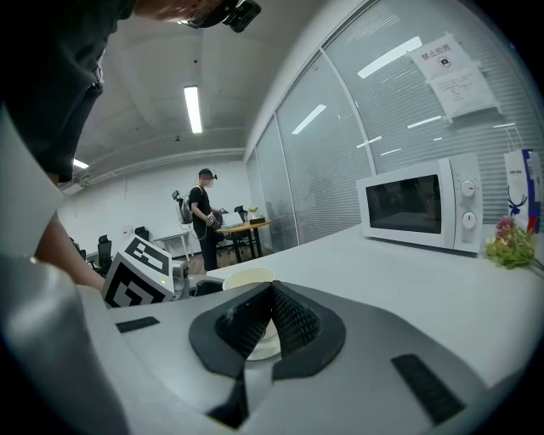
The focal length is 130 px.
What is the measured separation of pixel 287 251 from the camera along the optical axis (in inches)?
21.55

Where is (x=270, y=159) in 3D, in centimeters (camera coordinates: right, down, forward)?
(-3.1, -97.6, 196.2)

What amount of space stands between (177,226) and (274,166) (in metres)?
2.866

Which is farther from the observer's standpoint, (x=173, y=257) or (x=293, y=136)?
(x=173, y=257)

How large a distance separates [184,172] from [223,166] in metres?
1.077

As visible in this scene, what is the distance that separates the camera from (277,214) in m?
2.157

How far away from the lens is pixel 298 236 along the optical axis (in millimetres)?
1668

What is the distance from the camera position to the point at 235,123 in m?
2.967

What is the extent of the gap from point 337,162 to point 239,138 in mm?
3563

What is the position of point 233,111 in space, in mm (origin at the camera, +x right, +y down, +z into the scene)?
(-959, -2640, 2531)

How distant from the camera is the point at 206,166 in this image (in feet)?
10.324

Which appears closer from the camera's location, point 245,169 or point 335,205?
point 335,205

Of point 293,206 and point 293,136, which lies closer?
point 293,136

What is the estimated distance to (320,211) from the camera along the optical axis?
1218 millimetres

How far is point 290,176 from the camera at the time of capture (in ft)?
5.133

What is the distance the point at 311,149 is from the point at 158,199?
12.175 ft

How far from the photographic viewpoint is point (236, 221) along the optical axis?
221.8 centimetres

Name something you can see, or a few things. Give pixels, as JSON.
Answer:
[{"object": "cup", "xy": [241, 277]}, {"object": "person", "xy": [203, 217]}]
